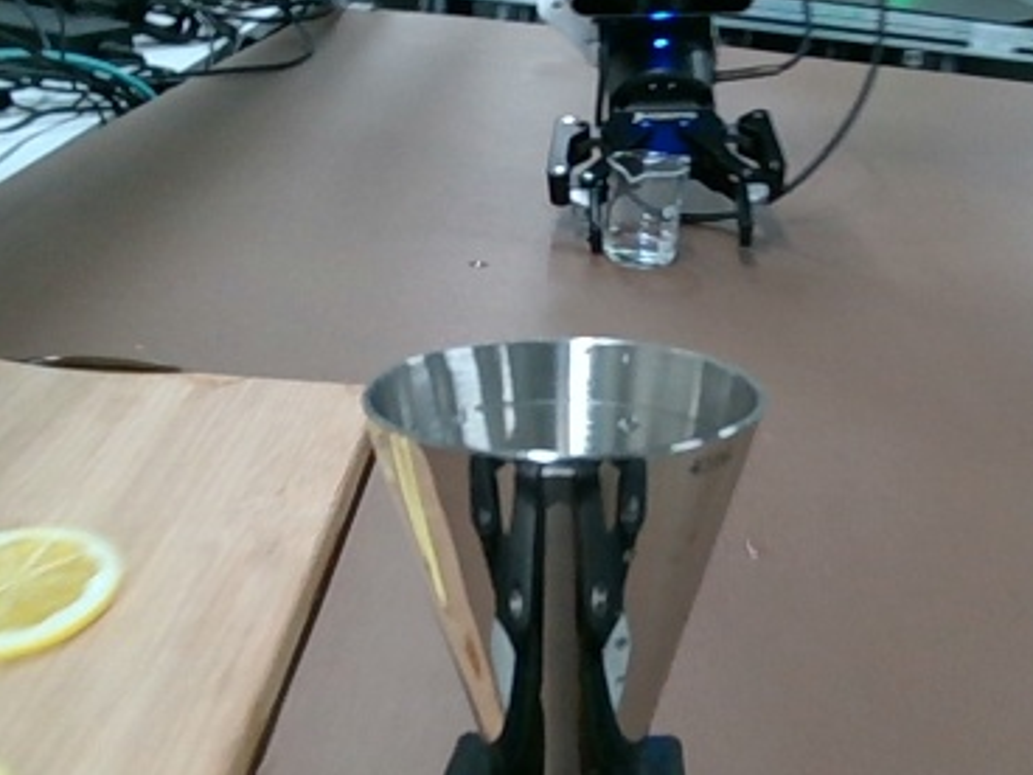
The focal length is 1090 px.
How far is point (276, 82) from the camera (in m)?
0.992
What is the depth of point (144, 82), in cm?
94.5
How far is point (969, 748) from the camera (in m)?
0.332
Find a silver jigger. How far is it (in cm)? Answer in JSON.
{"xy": [560, 473], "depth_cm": 10.7}
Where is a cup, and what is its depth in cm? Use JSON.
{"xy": [647, 181], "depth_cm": 64.2}
